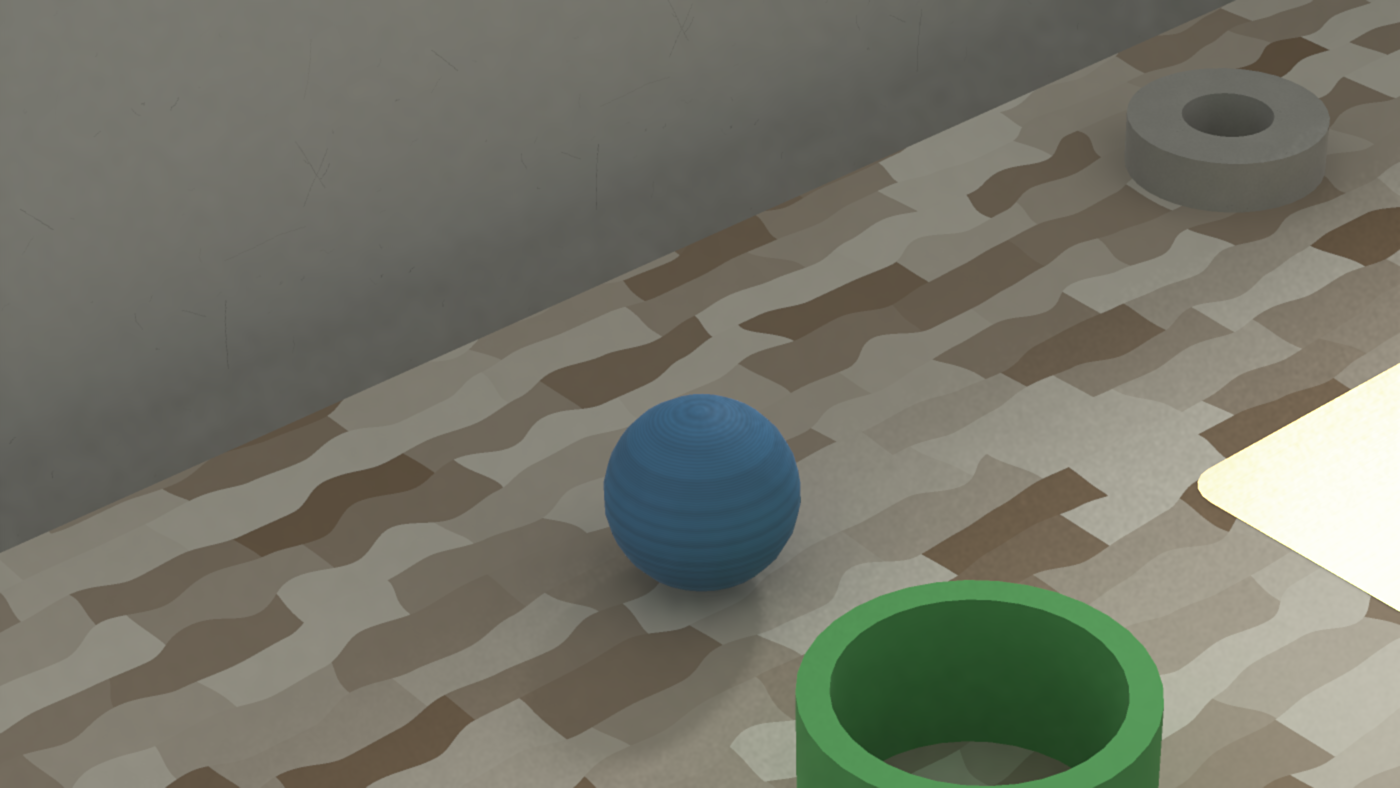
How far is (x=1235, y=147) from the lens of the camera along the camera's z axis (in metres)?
1.129

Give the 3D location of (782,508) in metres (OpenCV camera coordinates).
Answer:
(0.023, 0.032, 0.931)

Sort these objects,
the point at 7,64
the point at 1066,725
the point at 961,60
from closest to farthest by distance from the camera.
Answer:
1. the point at 1066,725
2. the point at 7,64
3. the point at 961,60

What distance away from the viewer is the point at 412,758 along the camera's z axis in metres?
0.895

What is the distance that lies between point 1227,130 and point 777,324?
19.9cm

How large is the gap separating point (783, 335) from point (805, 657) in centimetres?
23.7

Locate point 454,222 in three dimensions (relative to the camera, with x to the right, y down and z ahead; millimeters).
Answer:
(-84, -59, 1131)

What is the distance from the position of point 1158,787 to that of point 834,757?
0.089 meters

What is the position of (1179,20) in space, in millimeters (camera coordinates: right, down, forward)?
(196, -153, 1349)

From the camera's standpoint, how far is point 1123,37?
1330 millimetres

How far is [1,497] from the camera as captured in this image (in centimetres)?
105.2

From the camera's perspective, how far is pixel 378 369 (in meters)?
1.137

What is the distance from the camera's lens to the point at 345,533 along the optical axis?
3.229 ft

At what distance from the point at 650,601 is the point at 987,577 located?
0.098 m

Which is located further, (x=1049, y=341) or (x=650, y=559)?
(x=1049, y=341)

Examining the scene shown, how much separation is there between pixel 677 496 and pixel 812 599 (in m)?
0.058

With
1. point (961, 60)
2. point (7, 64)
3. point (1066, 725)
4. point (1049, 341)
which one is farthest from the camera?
point (961, 60)

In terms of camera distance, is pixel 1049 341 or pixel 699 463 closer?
pixel 699 463

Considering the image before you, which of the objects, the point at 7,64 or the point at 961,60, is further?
the point at 961,60

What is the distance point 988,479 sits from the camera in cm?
100.0

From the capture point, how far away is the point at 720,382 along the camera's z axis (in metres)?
1.048

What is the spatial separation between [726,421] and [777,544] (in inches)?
1.51

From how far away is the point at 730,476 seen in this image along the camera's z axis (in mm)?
921
